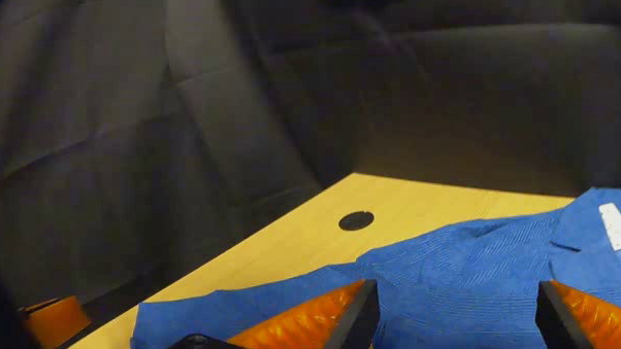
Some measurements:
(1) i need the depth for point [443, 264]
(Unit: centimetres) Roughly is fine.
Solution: 33
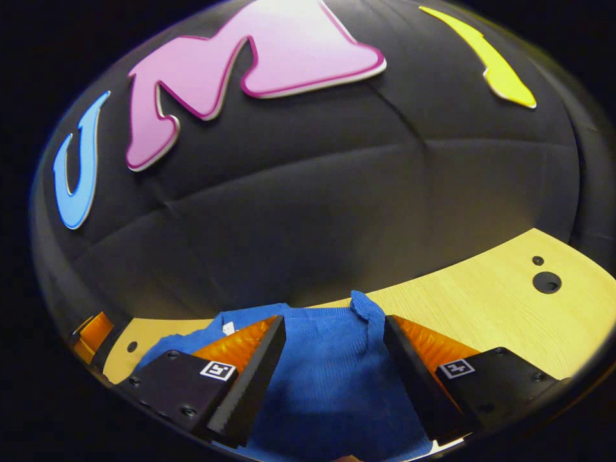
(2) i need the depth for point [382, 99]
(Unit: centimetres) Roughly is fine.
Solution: 16
